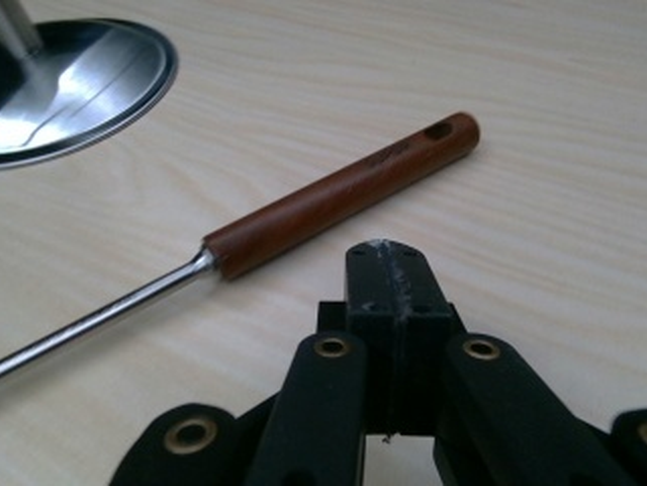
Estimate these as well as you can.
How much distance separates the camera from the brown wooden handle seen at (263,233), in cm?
About 15.5 cm.
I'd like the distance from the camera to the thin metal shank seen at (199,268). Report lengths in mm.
About 151 mm.
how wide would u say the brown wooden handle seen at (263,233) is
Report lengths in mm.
About 17 mm.
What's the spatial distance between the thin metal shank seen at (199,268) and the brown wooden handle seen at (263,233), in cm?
About 2.5 cm.
